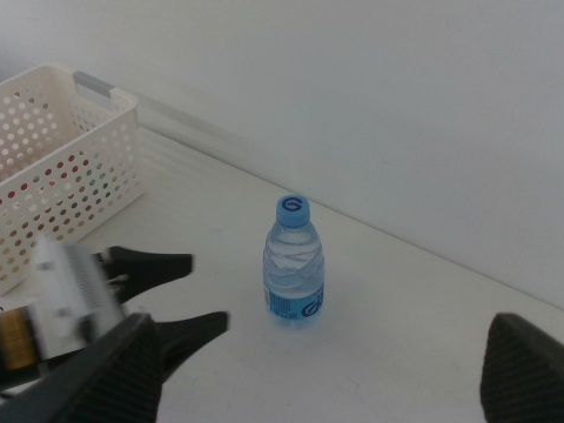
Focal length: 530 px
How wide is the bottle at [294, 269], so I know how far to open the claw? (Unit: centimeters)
6 cm.
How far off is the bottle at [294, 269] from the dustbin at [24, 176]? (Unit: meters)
0.30 m.
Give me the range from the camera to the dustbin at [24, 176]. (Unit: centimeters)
55 cm.
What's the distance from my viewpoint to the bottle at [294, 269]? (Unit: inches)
20 in.
